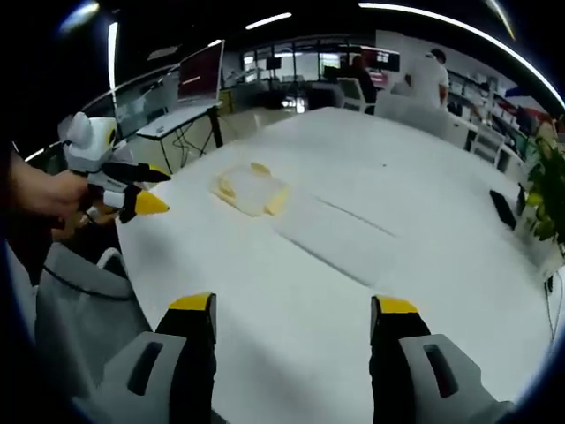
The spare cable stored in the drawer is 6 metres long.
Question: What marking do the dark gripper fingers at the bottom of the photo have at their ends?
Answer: Their ends are marked with yellow tips.

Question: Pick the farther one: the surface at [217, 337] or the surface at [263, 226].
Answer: the surface at [263, 226]

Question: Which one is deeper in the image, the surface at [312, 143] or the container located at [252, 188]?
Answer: the surface at [312, 143]

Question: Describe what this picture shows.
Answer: A wide-angle view from a gripper looks across a white table in an office-like room, with a hand holding another yellow-tipped gripper on the left and people in the background.

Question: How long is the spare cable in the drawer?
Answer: 6 metres

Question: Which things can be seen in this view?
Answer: A white table with a clear container with yellow parts, a dark flat object, a green plant, gripper fingers, a screen on a stand, chairs and people in the background.

